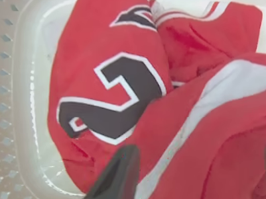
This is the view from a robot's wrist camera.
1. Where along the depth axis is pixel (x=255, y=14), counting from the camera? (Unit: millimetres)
257mm
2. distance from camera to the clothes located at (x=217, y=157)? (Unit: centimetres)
14.1cm
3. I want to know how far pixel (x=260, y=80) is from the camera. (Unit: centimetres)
16.9cm
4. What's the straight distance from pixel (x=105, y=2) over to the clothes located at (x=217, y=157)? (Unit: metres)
0.136m
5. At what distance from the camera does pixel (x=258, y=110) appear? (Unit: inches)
5.7in
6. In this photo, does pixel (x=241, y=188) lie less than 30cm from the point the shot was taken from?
yes
